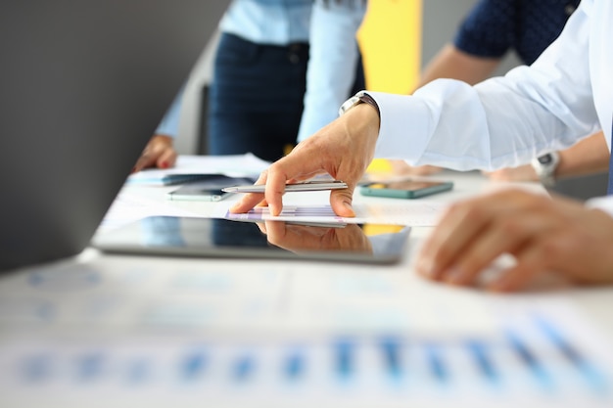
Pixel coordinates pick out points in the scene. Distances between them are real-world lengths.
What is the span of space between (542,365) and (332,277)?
147mm

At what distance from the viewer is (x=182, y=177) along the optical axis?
40.8 inches

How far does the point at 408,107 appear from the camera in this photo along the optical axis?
2.78 feet

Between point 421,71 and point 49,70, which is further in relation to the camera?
point 421,71

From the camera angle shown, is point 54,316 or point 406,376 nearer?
point 406,376

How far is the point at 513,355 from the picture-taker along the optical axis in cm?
24

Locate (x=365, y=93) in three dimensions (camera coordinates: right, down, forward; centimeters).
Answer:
(9, -16, 83)

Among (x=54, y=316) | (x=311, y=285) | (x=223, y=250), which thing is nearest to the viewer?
(x=54, y=316)

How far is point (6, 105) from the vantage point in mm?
331

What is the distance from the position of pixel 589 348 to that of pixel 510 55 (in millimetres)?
2026

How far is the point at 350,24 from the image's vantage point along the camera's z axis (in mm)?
1507

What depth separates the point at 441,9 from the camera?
2752mm

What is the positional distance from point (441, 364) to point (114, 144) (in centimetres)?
28

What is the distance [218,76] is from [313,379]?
1.58 meters

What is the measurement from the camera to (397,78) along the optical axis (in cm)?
292

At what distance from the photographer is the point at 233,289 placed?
32 cm

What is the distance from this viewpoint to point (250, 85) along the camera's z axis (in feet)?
5.55

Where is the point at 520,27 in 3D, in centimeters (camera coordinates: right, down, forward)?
(59, -49, 154)

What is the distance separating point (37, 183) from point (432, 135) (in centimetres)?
66

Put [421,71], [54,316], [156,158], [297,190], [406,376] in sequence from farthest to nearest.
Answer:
1. [421,71]
2. [156,158]
3. [297,190]
4. [54,316]
5. [406,376]

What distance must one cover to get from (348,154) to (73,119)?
1.51ft

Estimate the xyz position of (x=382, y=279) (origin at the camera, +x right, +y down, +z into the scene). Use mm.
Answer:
(48, 47, 352)
